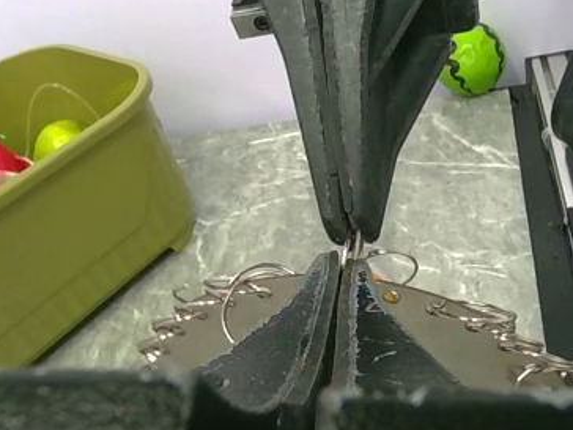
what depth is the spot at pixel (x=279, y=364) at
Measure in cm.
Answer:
In this image, the depth of the spot at pixel (x=279, y=364) is roughly 8.5cm.
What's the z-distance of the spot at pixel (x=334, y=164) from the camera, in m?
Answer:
Seen from the camera, the spot at pixel (x=334, y=164) lies at a depth of 0.139m.
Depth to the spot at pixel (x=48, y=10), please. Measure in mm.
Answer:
The z-distance from the camera to the spot at pixel (x=48, y=10) is 788mm.
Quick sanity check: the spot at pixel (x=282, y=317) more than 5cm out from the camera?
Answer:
yes
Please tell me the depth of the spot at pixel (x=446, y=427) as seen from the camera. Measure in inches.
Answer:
From the viewpoint of this photo, the spot at pixel (x=446, y=427) is 1.2in away.
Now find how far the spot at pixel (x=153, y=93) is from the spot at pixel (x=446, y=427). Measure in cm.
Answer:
The distance from the spot at pixel (x=446, y=427) to the spot at pixel (x=153, y=93) is 84.8cm.
